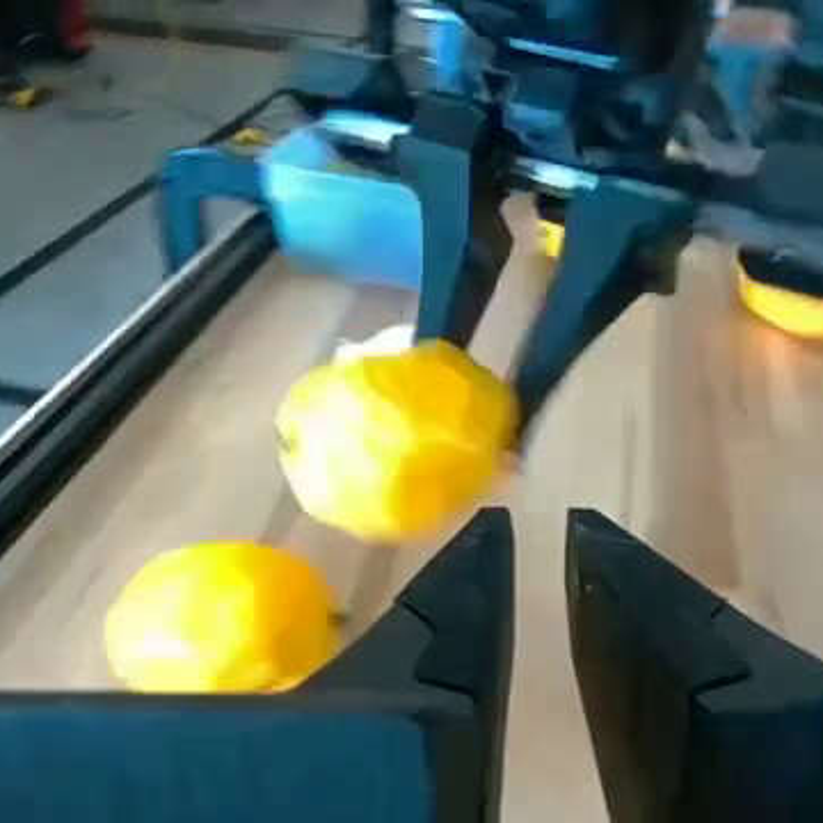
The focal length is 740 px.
How far away from the fingertips is the yellow lemon at (x=222, y=616)? In inches, please. 5.3 inches
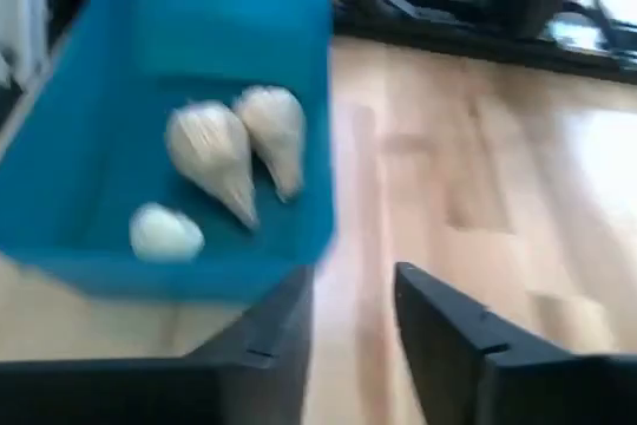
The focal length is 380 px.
How far away from the fingertips is the white garlic bulb at (x=268, y=108)? In inches, please. 5.6 inches
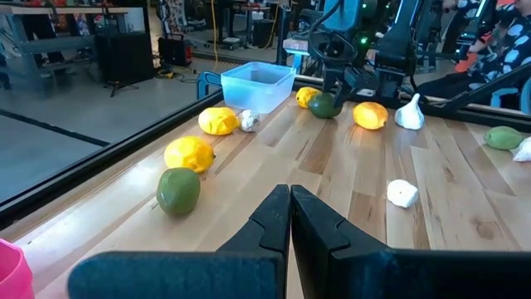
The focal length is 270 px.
How far away from the fingertips is the pink basket at (x=15, y=272)? In inches, please. 6.9 inches
